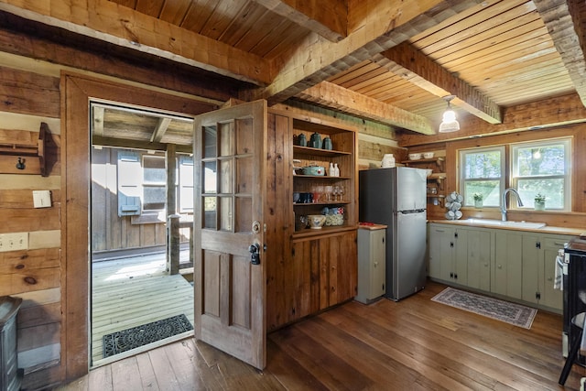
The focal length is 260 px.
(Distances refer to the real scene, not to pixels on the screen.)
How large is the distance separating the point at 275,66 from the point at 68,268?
2284 millimetres

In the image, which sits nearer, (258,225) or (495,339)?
(258,225)

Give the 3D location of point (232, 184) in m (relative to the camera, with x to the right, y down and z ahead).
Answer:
(-0.52, -0.09, 2.22)

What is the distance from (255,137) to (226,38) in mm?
786

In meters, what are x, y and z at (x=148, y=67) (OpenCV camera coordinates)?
(-1.20, -1.07, 2.18)

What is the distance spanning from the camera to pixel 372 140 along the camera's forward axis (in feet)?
13.8

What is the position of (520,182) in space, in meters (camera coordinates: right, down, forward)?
(3.23, -0.18, 3.71)

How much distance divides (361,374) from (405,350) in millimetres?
539

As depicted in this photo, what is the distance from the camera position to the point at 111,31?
5.29 ft

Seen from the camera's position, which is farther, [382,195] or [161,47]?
[382,195]

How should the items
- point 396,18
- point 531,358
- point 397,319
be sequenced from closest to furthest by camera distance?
point 396,18 → point 531,358 → point 397,319

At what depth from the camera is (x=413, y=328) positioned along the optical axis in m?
2.62

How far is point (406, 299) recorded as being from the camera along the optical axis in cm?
332

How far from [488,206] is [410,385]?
10.7 feet

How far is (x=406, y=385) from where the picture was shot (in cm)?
186

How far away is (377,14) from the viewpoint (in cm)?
154

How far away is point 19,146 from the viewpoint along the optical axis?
1.74m

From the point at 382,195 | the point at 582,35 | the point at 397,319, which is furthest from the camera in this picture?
the point at 382,195

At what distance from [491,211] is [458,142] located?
3.84 feet

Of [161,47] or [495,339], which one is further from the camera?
[495,339]

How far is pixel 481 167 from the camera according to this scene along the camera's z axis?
4070mm

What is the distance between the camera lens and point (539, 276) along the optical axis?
9.83ft

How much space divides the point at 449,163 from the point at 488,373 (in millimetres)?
3200
